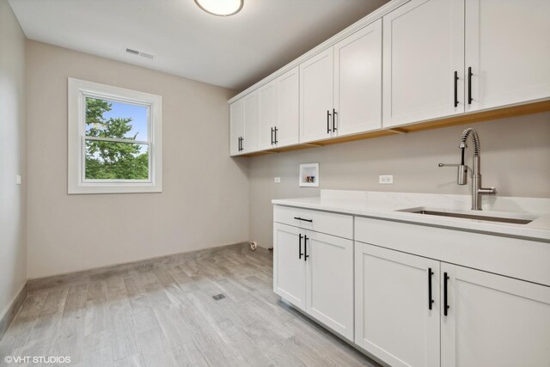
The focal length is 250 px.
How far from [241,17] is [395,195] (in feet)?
6.86

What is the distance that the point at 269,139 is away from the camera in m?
3.06

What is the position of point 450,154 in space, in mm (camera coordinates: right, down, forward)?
(1284, -214, 1794)

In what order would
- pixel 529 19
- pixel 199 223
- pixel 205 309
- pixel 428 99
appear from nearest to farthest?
pixel 529 19 → pixel 428 99 → pixel 205 309 → pixel 199 223

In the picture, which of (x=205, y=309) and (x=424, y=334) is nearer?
(x=424, y=334)

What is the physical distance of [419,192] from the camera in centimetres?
198

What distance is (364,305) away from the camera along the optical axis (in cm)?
155

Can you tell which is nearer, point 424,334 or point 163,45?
point 424,334

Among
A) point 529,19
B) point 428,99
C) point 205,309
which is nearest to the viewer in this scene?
point 529,19

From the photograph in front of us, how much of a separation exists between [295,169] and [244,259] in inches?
61.4

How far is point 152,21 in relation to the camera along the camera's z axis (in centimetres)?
228

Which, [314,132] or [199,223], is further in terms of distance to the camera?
[199,223]

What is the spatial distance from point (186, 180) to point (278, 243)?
1961 millimetres

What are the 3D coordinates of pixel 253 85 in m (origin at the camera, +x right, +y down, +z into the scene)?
(-0.31, -1.38, 3.47)

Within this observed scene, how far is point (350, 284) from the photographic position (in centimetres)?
163

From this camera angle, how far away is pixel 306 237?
1987 millimetres

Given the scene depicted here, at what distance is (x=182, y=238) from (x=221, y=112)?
6.63 ft

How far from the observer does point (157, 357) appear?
1.62m

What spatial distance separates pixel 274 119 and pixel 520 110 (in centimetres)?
214

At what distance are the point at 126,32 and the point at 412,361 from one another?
352cm

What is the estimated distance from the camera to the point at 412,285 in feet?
4.33

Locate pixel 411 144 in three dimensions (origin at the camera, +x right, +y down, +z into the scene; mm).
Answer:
(1130, -321, 2037)

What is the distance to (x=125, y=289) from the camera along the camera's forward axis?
8.77 feet
